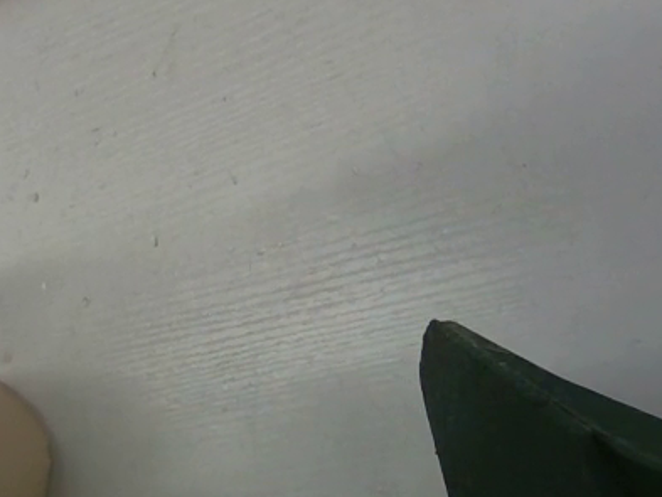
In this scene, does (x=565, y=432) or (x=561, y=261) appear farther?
(x=561, y=261)

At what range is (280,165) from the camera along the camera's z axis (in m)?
0.266

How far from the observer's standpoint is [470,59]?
254 mm

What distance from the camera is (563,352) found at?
0.764 feet

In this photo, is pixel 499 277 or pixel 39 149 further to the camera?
pixel 39 149

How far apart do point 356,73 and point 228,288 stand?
0.294ft

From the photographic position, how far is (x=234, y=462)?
254mm

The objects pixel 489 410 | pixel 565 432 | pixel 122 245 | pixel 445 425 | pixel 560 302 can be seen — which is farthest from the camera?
pixel 122 245

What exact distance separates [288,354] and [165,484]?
0.066m

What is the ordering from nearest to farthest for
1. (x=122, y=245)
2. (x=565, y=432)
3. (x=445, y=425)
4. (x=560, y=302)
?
(x=565, y=432) → (x=445, y=425) → (x=560, y=302) → (x=122, y=245)

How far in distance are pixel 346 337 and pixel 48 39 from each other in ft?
0.602

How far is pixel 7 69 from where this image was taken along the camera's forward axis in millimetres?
307

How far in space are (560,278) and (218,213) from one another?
11.8 cm

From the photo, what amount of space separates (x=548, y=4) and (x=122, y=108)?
0.161 metres

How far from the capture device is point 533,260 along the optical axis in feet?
0.785

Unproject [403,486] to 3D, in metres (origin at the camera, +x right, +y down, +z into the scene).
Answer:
(0.022, 0.075, 0.239)

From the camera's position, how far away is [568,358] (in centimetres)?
23.2

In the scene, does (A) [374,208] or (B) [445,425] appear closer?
(B) [445,425]

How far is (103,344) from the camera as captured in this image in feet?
0.900

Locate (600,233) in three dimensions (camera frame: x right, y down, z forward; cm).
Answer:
(8.0, -0.5, 23.6)

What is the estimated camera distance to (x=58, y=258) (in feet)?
0.936

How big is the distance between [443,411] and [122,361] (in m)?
0.164

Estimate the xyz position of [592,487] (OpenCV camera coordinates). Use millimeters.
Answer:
(29, 27, 89)
